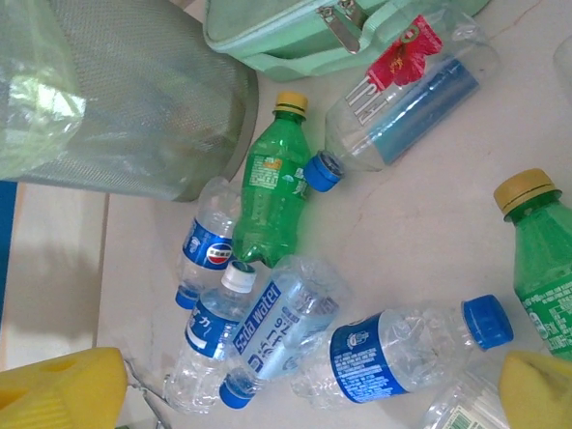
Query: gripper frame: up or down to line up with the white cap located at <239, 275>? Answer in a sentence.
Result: To aim directly at the white cap located at <239, 275>, the end effector must shift, in its own frame, down.
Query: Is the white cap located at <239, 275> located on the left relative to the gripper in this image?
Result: yes
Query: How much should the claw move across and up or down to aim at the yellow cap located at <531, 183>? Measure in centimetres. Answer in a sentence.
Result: The move is 12.1 centimeters right and 0.3 centimeters up.
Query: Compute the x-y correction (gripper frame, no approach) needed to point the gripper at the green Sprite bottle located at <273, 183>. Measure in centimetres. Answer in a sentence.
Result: The sideways and vertical offset from the gripper's axis to the green Sprite bottle located at <273, 183> is 3.3 centimeters left and 3.8 centimeters down.
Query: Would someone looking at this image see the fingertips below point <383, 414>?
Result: No.
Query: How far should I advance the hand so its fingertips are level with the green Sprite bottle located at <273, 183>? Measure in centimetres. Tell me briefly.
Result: 24.5 centimeters or so.
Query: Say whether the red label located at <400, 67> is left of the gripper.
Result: no
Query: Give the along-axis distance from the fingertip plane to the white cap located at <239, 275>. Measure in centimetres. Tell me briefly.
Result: Approximately 23.7 centimeters.
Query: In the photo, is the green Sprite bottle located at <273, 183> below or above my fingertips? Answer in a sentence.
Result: In the photo, the green Sprite bottle located at <273, 183> is above the fingertips.
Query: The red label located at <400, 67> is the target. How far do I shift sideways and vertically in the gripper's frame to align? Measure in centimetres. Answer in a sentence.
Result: The in-plane displacement from the gripper axis to the red label located at <400, 67> amounts to 6.0 centimeters right and 5.7 centimeters up.
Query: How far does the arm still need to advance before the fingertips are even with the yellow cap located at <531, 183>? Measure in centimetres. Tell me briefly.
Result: Around 12.9 centimeters to go.
